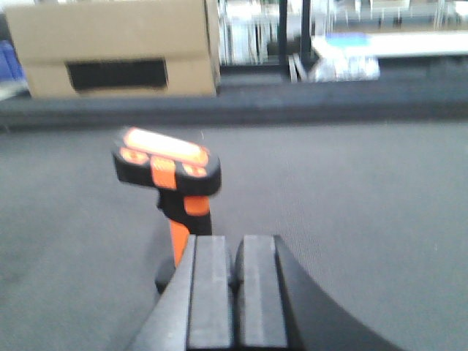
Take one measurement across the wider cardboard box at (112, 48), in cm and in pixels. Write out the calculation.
Physical span ~ 48.7 cm
Endpoints: (16, 50), (217, 46)
Span in the image = sqrt((217 - 16)**2 + (50 - 46)**2) = 201 px
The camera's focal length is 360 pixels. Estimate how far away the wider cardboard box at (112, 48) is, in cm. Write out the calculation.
Depth = focal length * physical span / span in the image = 360 * 48.7 / 201 = 87.2 cm
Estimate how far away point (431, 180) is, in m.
0.62
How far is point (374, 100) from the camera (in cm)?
87.2
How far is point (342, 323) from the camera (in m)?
0.08
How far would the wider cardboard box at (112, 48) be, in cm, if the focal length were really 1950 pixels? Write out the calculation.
Depth = focal length * physical span / span in the image = 1950 * 48.7 / 201 = 472.5 cm
